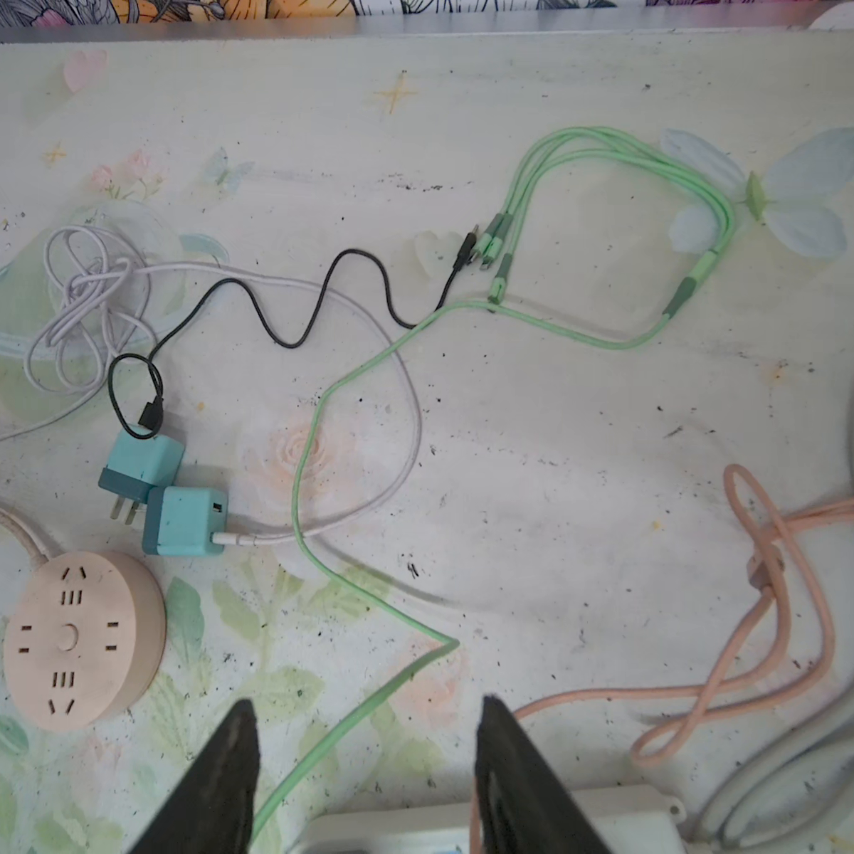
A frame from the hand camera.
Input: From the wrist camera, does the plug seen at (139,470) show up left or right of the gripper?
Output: left
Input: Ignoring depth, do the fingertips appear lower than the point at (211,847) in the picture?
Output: no
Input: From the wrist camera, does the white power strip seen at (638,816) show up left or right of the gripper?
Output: right
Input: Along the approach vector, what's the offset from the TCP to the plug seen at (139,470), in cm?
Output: 21.8
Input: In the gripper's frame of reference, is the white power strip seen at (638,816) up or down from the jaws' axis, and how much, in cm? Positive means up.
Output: -14.2
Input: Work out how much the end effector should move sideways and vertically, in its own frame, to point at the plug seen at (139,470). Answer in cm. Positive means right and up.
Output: (-14.7, -6.5)
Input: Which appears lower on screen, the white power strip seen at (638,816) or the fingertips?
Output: the white power strip seen at (638,816)
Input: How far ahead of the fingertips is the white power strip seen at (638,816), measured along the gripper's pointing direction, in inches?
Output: 2.3
